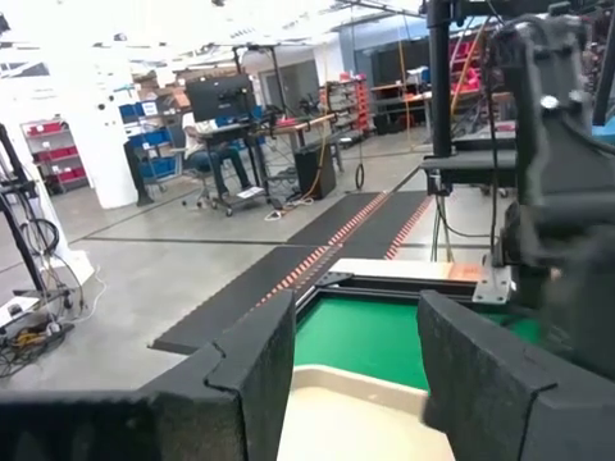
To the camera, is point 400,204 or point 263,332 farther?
point 400,204

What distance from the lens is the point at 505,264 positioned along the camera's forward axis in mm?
693

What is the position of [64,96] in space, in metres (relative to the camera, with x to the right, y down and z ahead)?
(-3.021, -1.666, 5.223)

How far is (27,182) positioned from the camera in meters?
2.84

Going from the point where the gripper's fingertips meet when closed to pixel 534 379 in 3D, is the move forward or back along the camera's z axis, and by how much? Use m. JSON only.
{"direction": "back", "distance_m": 0.049}

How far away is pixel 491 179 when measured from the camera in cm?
96.5

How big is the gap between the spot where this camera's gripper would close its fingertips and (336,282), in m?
0.71

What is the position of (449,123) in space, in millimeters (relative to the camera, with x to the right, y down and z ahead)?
(354, -267, 1028)

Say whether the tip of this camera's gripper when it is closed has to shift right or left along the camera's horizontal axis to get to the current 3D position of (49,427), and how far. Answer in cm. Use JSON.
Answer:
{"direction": "left", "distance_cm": 3.5}

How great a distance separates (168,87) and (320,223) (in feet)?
10.99

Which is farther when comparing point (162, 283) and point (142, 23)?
point (142, 23)

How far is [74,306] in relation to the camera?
10.303 ft

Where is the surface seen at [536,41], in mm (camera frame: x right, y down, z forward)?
(217, -179, 386)

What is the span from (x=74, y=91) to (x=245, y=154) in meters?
2.33

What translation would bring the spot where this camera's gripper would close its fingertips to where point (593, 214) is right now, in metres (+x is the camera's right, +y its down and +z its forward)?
(0.195, -0.032, 0.185)

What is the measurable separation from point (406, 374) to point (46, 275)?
3.38m

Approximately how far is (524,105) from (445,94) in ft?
2.22

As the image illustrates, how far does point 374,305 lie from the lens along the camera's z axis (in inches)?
28.94

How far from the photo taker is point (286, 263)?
306.7cm

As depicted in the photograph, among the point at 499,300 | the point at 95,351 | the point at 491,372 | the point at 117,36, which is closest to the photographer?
the point at 491,372

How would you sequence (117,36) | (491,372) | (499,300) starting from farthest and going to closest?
(117,36) > (499,300) > (491,372)

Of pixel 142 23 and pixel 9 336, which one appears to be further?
pixel 142 23

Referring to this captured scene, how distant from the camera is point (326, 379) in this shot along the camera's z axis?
0.56m

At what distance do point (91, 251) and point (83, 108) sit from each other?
2106mm

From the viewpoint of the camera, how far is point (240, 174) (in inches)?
192.33

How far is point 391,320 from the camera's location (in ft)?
2.22

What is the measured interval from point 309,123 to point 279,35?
185.5 centimetres
